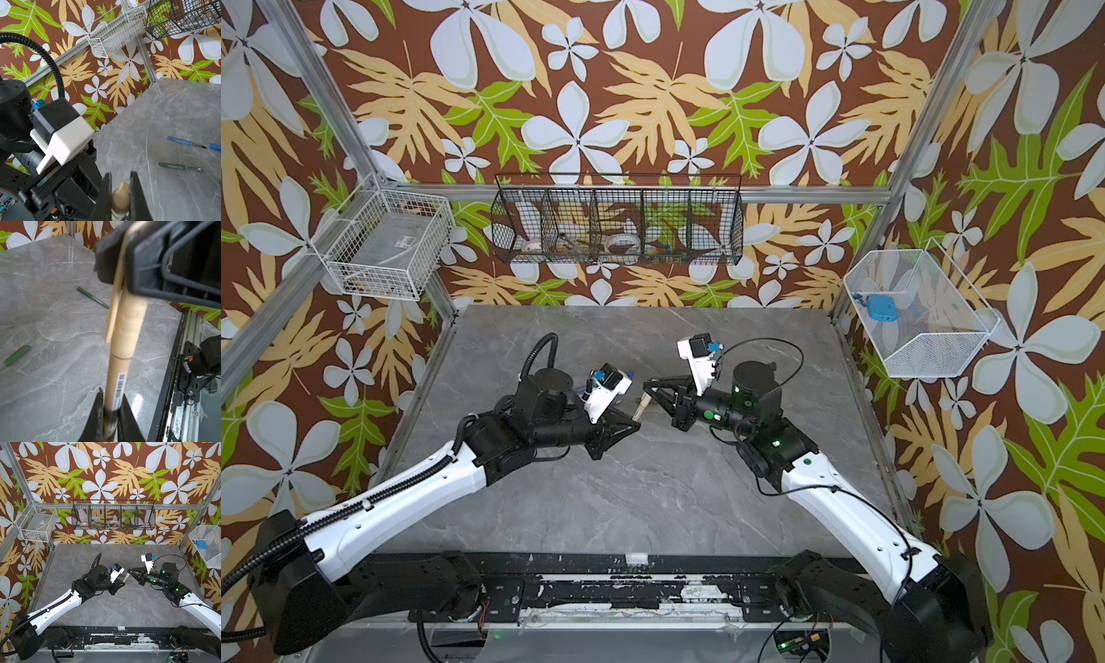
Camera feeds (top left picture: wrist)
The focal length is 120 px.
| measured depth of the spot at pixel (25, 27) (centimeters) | 53 |
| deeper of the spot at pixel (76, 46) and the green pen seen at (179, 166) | spot at pixel (76, 46) |
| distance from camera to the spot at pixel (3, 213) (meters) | 0.65 |
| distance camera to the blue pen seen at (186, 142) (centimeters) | 40 |
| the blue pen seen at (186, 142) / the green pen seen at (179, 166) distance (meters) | 0.08 |
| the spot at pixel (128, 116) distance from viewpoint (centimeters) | 69 |
